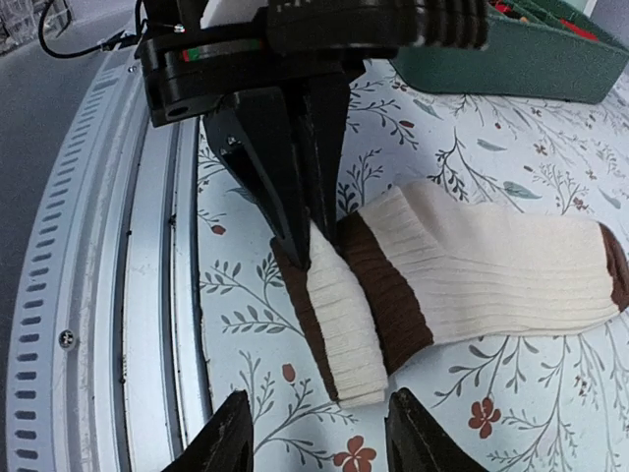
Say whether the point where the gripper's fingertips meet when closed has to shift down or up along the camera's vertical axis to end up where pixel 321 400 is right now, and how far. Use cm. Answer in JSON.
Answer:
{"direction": "down", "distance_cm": 2.1}

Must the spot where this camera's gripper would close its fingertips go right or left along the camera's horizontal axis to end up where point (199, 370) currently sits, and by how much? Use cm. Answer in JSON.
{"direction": "left", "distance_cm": 5.5}

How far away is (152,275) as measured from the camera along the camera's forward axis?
0.543ft

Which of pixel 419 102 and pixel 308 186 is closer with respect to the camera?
pixel 308 186

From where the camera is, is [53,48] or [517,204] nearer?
[517,204]

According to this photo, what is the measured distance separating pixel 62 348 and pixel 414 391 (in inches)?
7.12

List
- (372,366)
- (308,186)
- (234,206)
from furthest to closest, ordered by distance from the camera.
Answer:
(234,206), (308,186), (372,366)

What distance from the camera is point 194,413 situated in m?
0.128

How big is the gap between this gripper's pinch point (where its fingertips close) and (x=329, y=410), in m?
0.045

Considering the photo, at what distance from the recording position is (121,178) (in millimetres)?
204

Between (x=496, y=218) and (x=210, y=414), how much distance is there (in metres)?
0.190

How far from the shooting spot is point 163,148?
220 millimetres

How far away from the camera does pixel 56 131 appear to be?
238 mm

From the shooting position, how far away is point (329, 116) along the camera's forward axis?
12.6cm

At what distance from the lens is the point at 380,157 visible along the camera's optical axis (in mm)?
214

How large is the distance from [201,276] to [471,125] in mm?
226

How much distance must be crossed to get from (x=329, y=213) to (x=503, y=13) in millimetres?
314

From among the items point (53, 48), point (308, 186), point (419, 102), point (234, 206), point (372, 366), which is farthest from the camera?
point (53, 48)

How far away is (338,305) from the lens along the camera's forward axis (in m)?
0.131

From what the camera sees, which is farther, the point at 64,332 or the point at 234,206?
the point at 234,206

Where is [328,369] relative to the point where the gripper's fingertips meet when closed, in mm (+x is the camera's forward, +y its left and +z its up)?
(30, -4, 0)

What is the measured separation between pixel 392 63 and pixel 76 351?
1.067 ft

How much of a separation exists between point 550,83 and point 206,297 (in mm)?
352

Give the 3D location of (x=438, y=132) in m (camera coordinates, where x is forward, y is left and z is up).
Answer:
(0.232, -0.092, 0.076)

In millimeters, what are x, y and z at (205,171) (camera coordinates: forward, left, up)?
(207, 71, 40)

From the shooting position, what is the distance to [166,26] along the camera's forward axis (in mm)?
323

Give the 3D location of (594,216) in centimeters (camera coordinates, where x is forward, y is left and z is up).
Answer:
(19.2, -21.0, 1.3)
